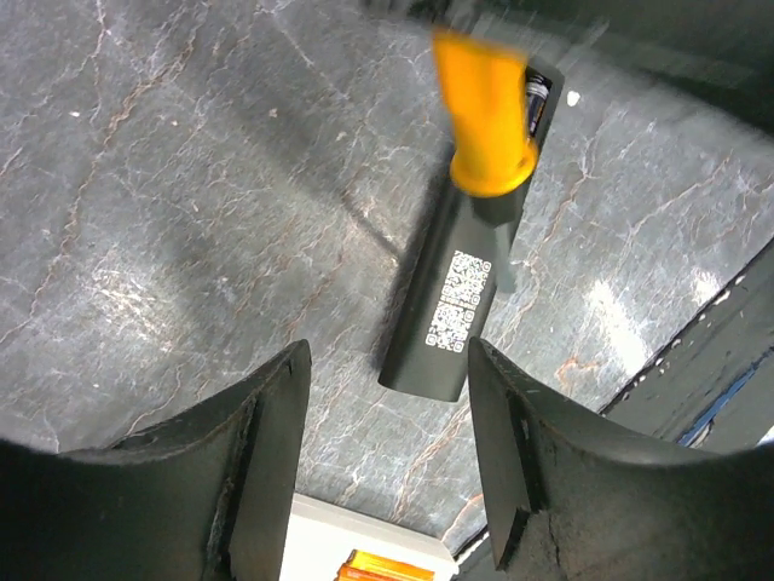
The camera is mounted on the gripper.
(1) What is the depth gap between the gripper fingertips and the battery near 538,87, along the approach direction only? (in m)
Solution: 0.113
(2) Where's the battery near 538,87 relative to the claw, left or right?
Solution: right
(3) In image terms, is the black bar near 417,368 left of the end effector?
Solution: Nope
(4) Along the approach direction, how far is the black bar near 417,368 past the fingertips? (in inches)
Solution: 0.9
